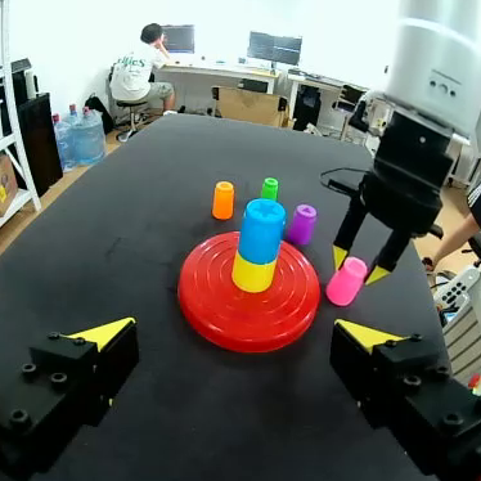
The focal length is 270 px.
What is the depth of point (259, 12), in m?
2.08
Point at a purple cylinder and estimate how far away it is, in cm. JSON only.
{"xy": [300, 234], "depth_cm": 39.8}
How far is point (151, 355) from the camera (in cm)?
24.8
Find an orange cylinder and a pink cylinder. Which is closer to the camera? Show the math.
Orange cylinder: pixel (225, 192), depth ≈ 41.2 cm
Pink cylinder: pixel (345, 283), depth ≈ 30.4 cm
Depths: 30.4 < 41.2
Closer to the camera: pink cylinder
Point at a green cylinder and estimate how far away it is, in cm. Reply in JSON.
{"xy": [270, 185], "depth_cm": 43.5}
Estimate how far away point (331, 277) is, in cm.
36.0
